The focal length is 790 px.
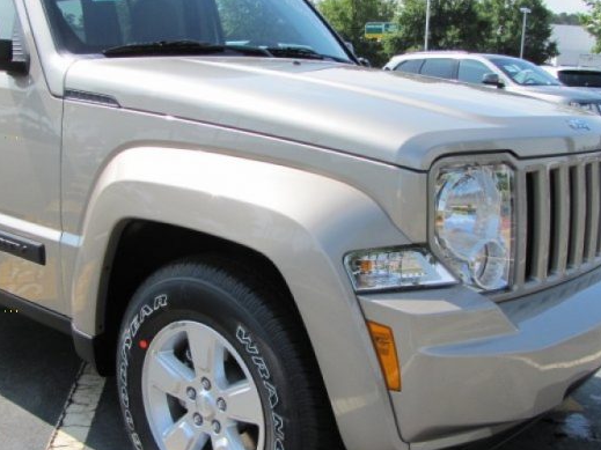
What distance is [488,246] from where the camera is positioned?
2.20 metres

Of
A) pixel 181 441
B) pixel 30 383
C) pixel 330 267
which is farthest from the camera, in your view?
pixel 30 383

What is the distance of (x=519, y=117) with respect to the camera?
8.08 feet

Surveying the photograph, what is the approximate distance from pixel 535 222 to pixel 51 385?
244 cm

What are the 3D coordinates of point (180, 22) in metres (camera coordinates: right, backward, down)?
(-0.51, -3.34, -0.86)

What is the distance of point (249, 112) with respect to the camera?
7.50 feet

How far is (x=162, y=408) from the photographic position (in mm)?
2622

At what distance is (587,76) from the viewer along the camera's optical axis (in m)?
16.9

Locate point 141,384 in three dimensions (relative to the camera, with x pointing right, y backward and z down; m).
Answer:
(-0.53, -2.60, 0.54)

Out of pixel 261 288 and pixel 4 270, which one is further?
pixel 4 270

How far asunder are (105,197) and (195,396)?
0.72 m

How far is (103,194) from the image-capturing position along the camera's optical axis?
2.57m

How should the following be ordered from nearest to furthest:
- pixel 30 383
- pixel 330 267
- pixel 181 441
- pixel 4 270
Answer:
pixel 330 267, pixel 181 441, pixel 4 270, pixel 30 383

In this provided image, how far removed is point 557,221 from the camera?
8.04 ft

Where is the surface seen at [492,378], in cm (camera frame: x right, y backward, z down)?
(49, -206, 40)

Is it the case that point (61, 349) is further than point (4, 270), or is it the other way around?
point (61, 349)

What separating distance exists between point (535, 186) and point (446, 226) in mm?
385

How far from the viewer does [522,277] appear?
2284mm

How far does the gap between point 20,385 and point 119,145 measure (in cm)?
168

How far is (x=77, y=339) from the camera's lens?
9.23 feet

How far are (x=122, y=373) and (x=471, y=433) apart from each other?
1.19m

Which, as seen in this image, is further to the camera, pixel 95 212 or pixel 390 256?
pixel 95 212

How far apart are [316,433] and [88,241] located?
1048 mm
